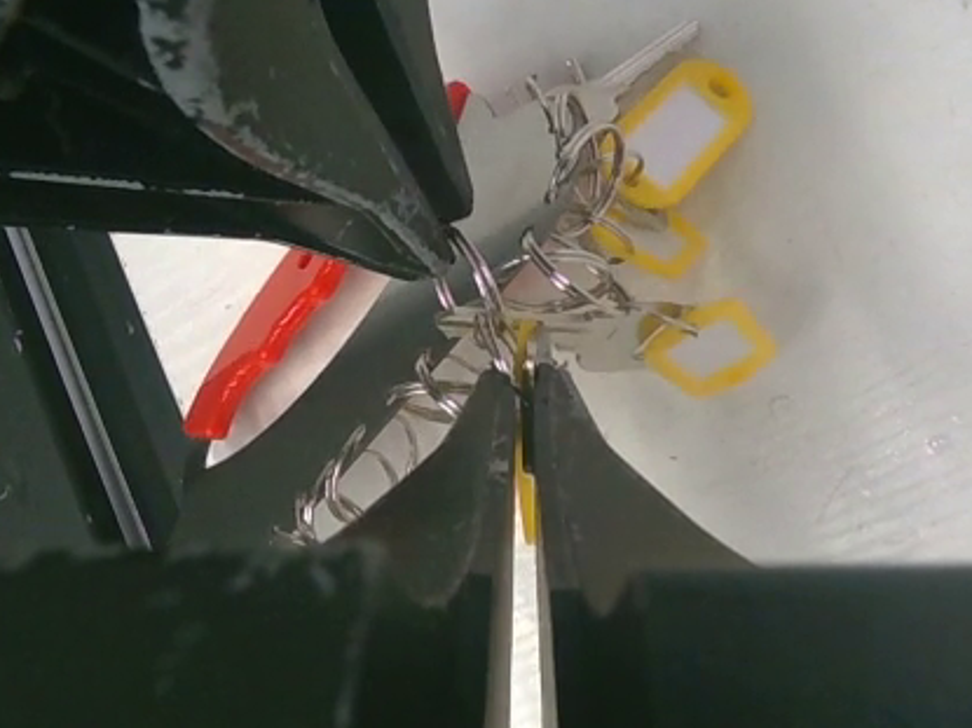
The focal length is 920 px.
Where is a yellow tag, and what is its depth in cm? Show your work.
Location: (689, 120)
Edge pixels: (643, 99), (711, 167)
Span in pixels = √((711 − 643)² + (167 − 99)²) = 96 px
Real span ≈ 2.1 cm
Distance from the camera = focal length × real span ÷ span in pixels = 920 × 2.1 ÷ 96 = 20.1 cm
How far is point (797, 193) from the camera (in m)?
0.214
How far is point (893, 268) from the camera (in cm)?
20.9
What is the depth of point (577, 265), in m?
0.168
